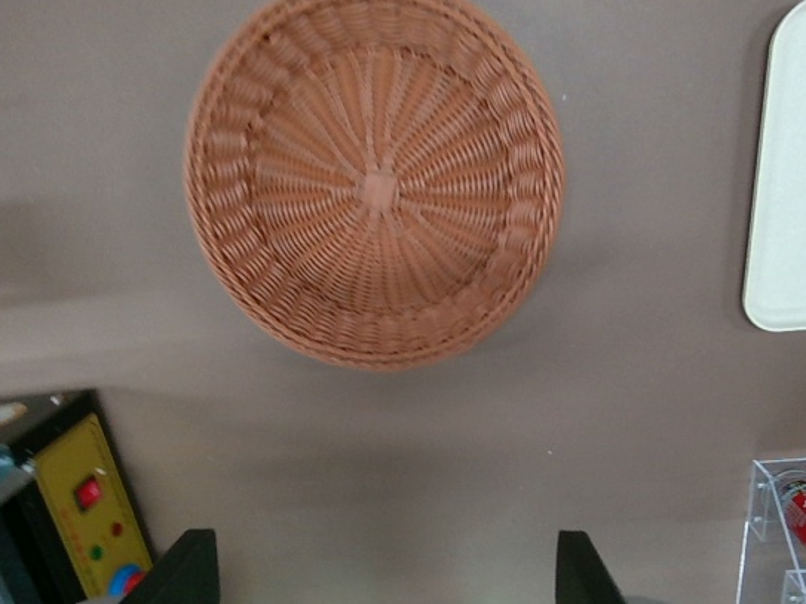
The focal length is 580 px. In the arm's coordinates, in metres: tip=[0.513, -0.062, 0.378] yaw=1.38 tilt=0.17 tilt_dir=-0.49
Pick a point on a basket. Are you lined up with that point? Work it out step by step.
Basket: at (376, 155)
Where the gripper would land: (438, 282)
Gap right in the image: about -0.050 m
Gap up in the image: about 0.107 m
Image right, in the arm's axes = (cos(yaw), sin(yaw)) = (cos(1.38), sin(1.38)) = (0.190, 0.982)
Image up, in the arm's axes = (-sin(yaw), cos(yaw)) = (-0.982, 0.190)
Move = gap right * image right + gap up * image up = -0.050 * (0.190, 0.982) + 0.107 * (-0.982, 0.190) = (-0.115, -0.029) m
Target = tip + move = (0.513, -0.062) + (-0.115, -0.029) = (0.398, -0.091) m
Distance to move = sqrt((-0.115)^2 + (-0.029)^2) = 0.119 m
Lined up (within 0.02 m)? 0.119 >= 0.02, so no
